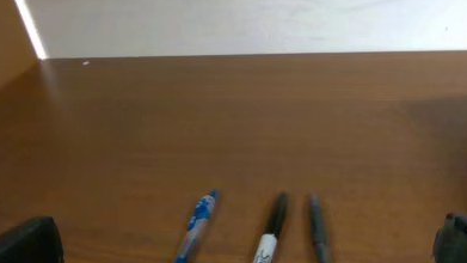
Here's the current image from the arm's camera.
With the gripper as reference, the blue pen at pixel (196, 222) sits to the left.
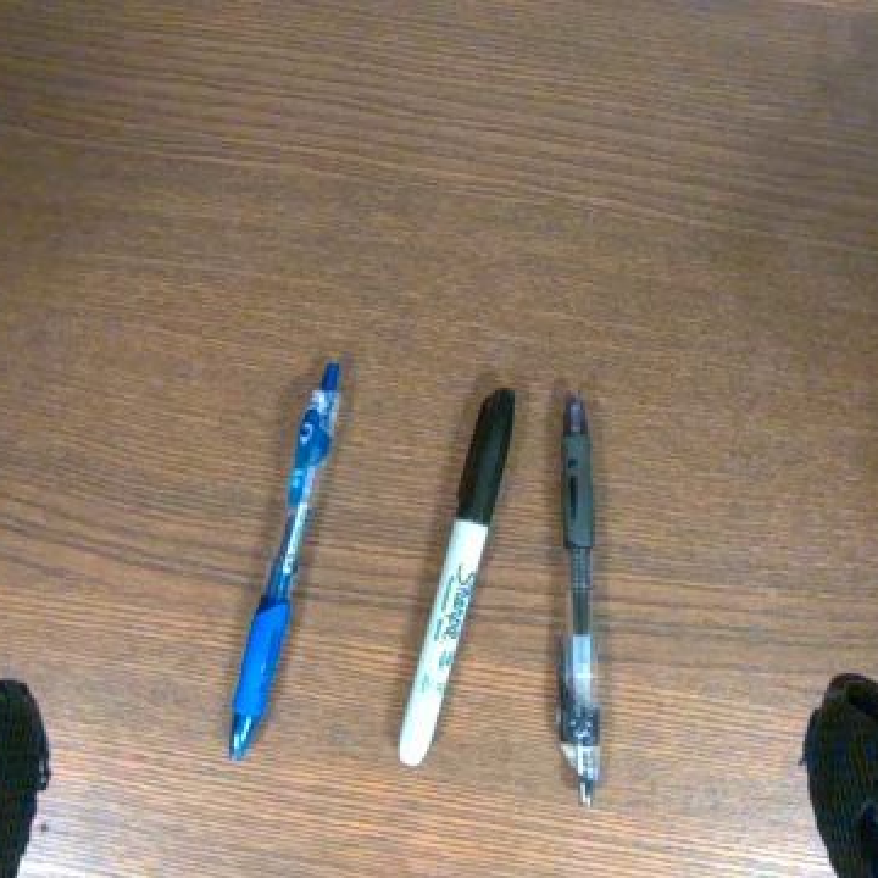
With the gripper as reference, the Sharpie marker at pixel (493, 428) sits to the right.
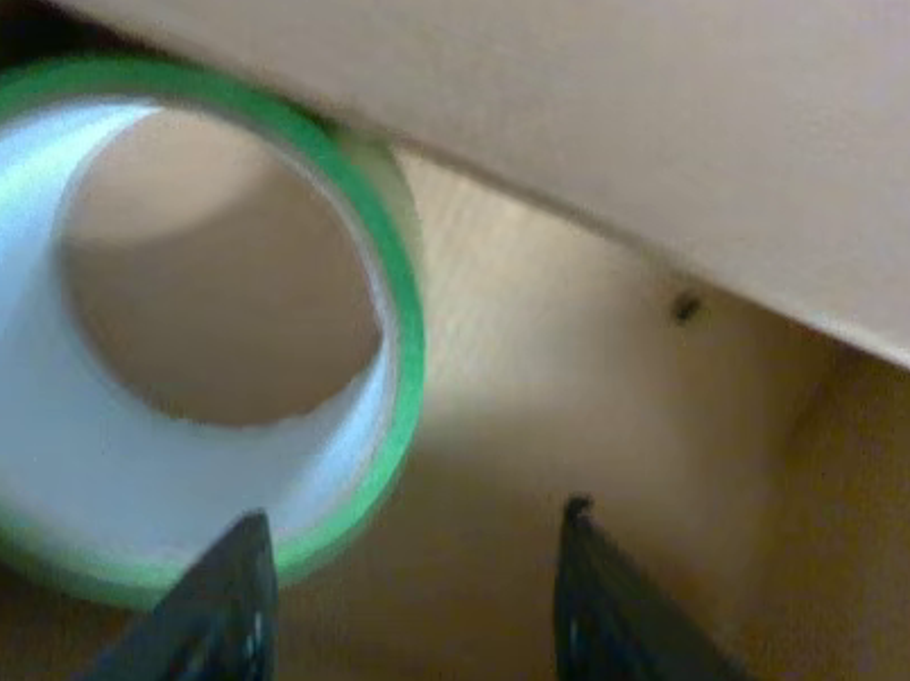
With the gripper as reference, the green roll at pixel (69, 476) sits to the left.
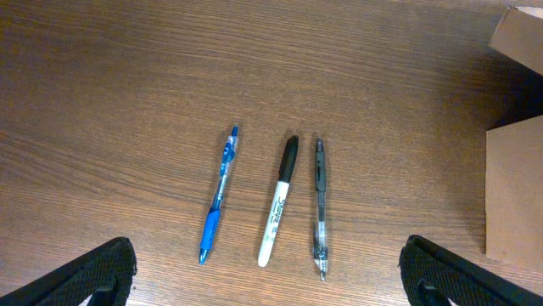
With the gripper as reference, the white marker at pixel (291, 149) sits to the right.
